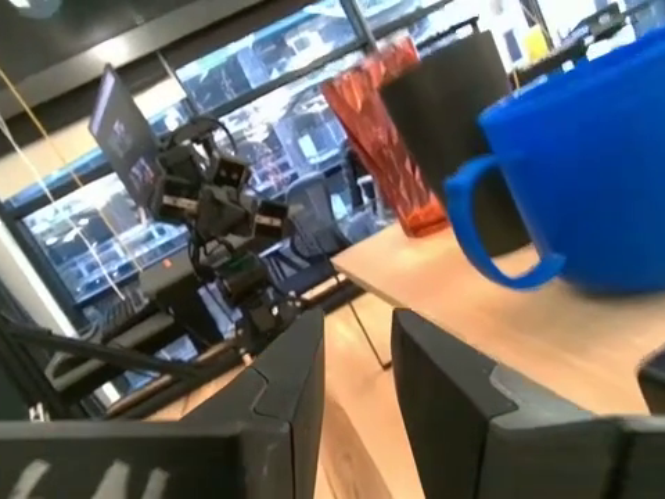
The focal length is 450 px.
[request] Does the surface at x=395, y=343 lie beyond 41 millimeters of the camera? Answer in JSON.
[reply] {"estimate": true}
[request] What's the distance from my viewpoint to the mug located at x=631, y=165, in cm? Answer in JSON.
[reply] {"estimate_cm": 16.0}
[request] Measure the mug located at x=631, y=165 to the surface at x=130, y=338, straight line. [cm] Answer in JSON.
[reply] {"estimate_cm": 114.4}
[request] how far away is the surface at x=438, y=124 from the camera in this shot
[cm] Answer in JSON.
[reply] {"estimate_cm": 27.1}
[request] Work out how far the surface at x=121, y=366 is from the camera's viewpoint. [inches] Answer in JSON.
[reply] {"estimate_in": 29.1}
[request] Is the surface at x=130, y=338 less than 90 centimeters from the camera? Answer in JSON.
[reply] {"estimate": false}
